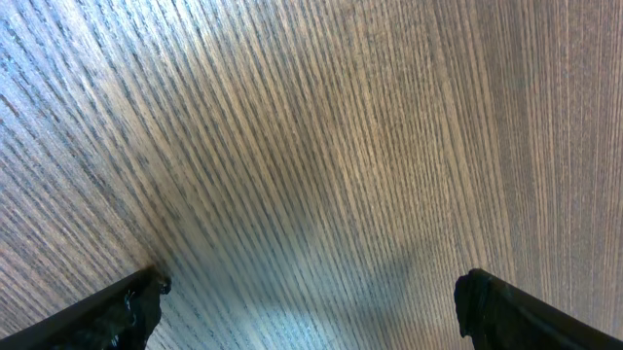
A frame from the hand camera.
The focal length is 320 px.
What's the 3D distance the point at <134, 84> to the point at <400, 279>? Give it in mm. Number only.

119

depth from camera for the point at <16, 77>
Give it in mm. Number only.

73

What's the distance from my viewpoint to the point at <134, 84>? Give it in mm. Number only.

81

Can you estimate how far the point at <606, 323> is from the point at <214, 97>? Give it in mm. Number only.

272

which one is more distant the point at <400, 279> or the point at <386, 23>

point at <400, 279>

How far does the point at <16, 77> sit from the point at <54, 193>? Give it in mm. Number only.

30

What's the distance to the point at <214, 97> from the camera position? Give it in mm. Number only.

88

